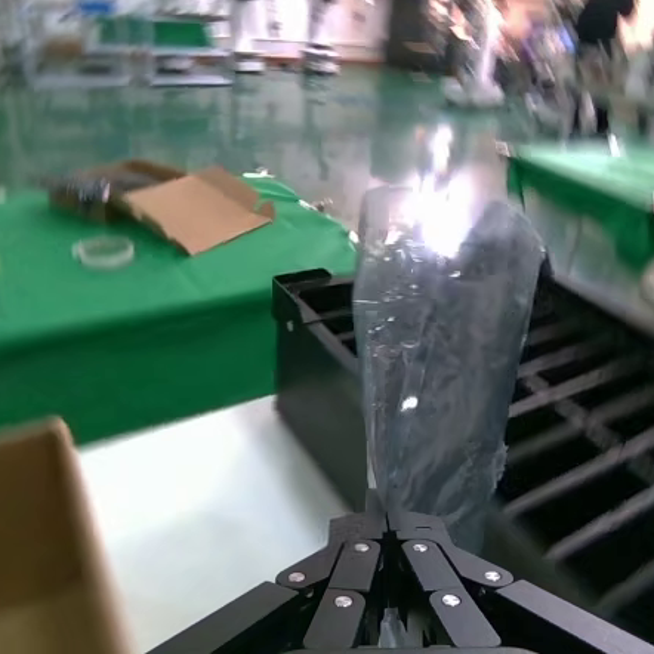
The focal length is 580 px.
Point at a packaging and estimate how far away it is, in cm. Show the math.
Location: (85, 194)
Edge pixels: (54, 205), (184, 175)
Apparent span = sqrt((184 - 54)^2 + (205 - 175)^2) = 133 px
Physical span ≈ 26.4 cm
Distance from the camera = focal length * physical span / apparent span = 580 * 26.4 / 133 = 115.1 cm
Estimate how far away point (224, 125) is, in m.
4.914
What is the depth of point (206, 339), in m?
0.907
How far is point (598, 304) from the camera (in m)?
0.625
